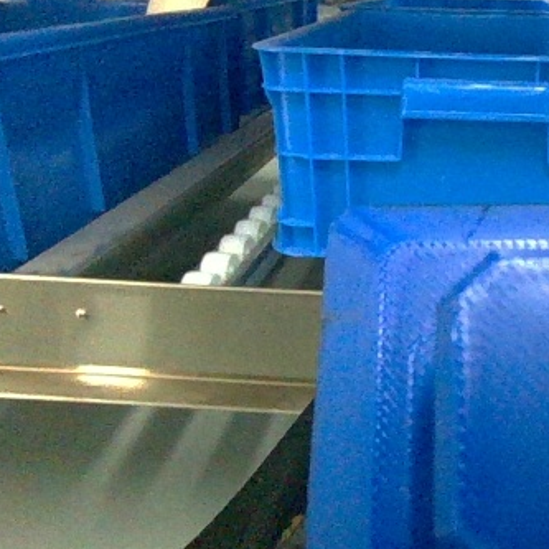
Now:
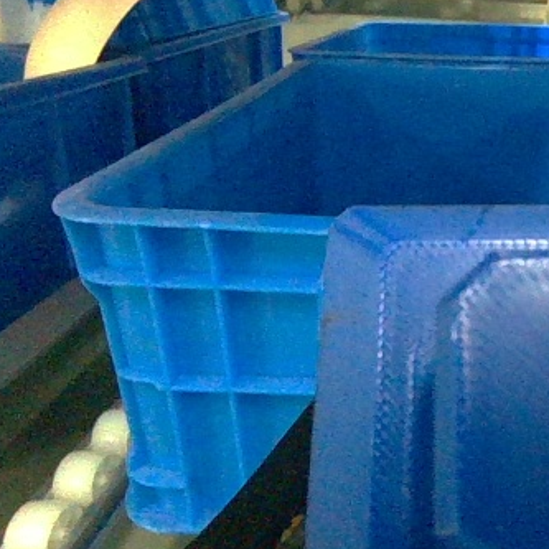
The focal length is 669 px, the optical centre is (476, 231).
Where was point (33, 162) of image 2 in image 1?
[172, 71]
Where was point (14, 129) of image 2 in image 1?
[164, 45]
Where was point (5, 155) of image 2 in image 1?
[159, 63]
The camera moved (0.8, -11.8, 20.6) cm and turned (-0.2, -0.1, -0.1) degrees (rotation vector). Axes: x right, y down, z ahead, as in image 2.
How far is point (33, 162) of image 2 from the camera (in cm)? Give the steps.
Same point in image 1: (172, 71)
Lens distortion: small
Without the rotation = (172, 71) rotated by (0.2, 0.1, 0.1) degrees = (173, 68)
Disparity in x = 173 - 33 = 140 px
Pixels from centre = 173 - 476 = -303 px
Depth = (focal length × move right - pixels from centre × move ahead) / disparity = (669 × 0.8 - (-303) × 20.6) / 140 = (535.2 - (-6241.8)) / 140 = 6777 / 140 = 48.4 cm
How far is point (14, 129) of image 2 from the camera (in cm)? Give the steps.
Same point in image 1: (164, 45)
Lens distortion: small
Without the rotation = (164, 45) rotated by (0.2, 0.1, 0.1) degrees = (165, 42)
Disparity in x = 165 - 14 = 151 px
Pixels from centre = 165 - 476 = -311 px
Depth = (focal length × move right - pixels from centre × move ahead) / disparity = (669 × 0.8 - (-311) × 20.6) / 151 = (535.2 - (-6406.6)) / 151 = 6941.8 / 151 = 46.0 cm
